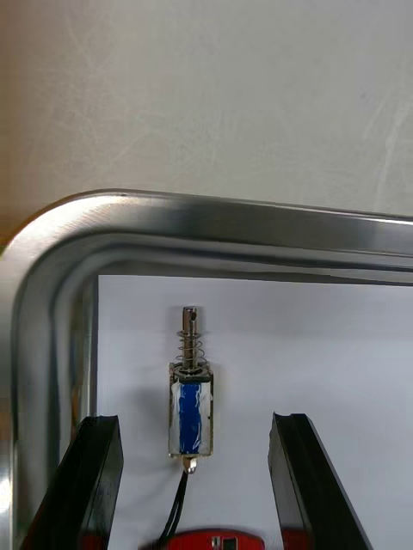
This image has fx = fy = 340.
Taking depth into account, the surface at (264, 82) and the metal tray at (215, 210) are 6cm apart.
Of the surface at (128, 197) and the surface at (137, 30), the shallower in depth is the surface at (128, 197).
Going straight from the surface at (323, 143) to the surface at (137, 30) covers 8cm.
